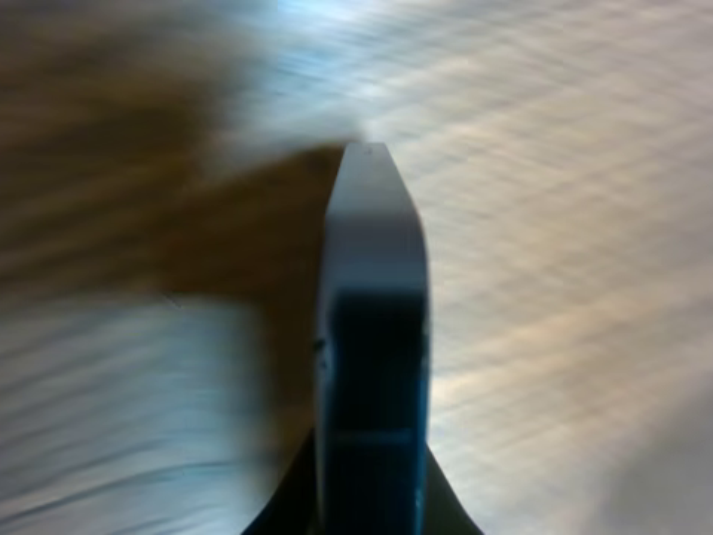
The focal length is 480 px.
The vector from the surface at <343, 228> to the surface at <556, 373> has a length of five inches.
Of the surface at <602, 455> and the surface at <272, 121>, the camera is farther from the surface at <602, 455>.
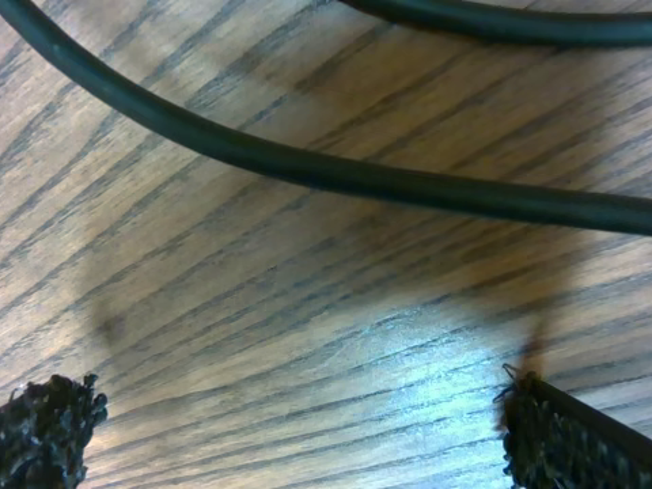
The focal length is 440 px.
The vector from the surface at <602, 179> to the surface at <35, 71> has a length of four inches.
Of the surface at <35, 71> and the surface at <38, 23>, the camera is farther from the surface at <35, 71>.
